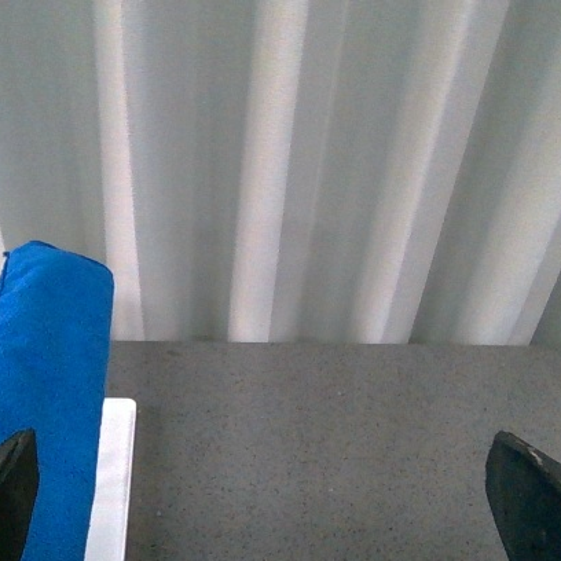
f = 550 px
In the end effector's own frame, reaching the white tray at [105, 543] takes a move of 3.4 inches left, 10.6 inches down and 7.9 inches forward.
